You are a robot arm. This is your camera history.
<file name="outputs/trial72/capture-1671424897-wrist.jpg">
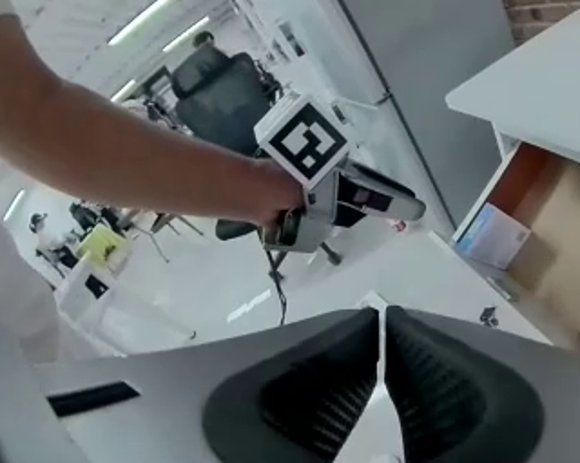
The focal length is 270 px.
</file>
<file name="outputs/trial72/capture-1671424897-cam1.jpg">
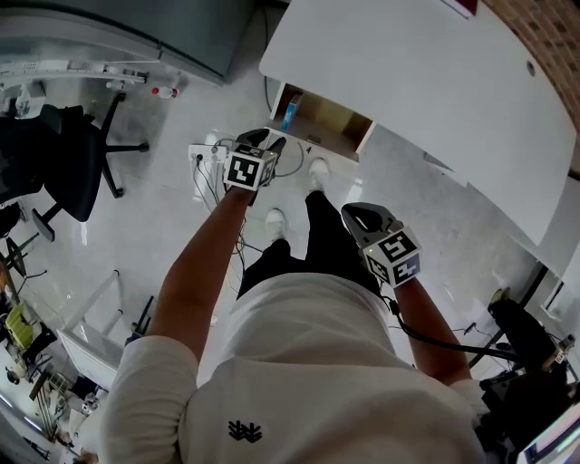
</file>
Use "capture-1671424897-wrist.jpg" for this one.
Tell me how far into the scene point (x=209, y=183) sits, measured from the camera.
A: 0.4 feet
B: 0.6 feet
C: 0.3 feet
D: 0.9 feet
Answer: D
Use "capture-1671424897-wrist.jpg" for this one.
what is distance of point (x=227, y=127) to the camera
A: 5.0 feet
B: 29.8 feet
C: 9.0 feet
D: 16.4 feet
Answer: A
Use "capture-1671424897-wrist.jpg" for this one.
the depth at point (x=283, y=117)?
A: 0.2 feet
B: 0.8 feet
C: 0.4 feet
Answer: B
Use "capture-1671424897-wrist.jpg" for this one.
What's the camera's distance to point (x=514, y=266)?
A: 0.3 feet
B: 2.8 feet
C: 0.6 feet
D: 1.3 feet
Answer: D
